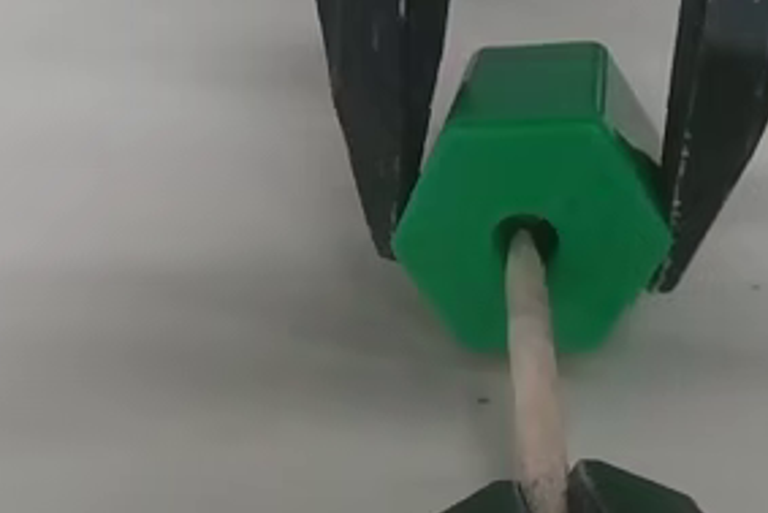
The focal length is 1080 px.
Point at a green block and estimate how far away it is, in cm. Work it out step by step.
Position in the image: (549, 139)
Edges: (411, 196), (655, 196)
Size in pixels = 655 − 411 = 244 px
Actual size ≈ 2.5 cm
Depth = focal length × actual size ÷ size in pixels = 1080 × 2.5 ÷ 244 = 11.1 cm
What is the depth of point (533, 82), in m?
0.115
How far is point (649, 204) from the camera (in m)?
0.110
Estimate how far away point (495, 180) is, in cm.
10.9
